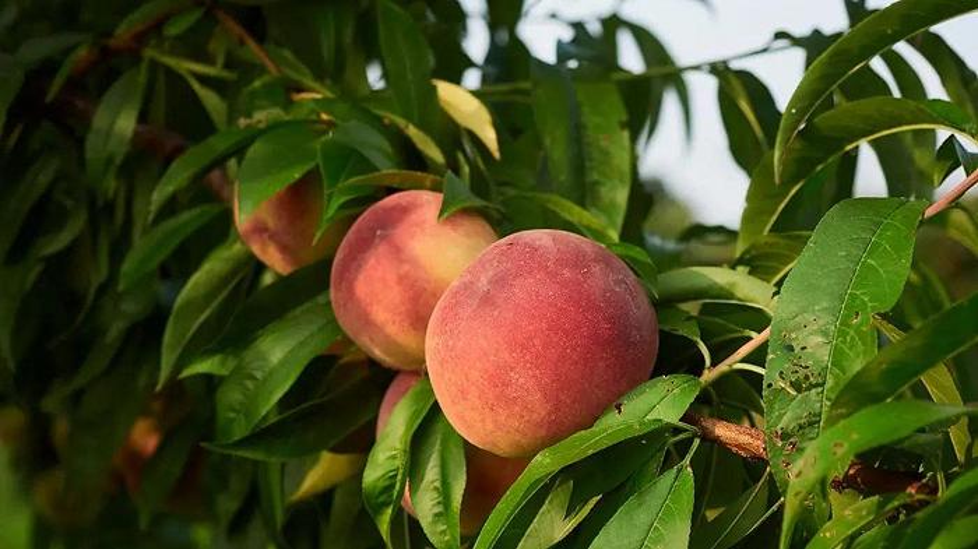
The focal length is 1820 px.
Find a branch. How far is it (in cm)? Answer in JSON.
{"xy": [850, 479], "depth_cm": 53.3}
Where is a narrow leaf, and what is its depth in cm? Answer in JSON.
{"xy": [201, 299], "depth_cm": 75.8}
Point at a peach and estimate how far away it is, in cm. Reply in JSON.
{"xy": [538, 340], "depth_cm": 58.3}
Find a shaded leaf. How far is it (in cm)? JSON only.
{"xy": [831, 316], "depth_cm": 52.1}
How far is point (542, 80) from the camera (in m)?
0.773
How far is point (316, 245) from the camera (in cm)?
73.4
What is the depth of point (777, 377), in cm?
51.8
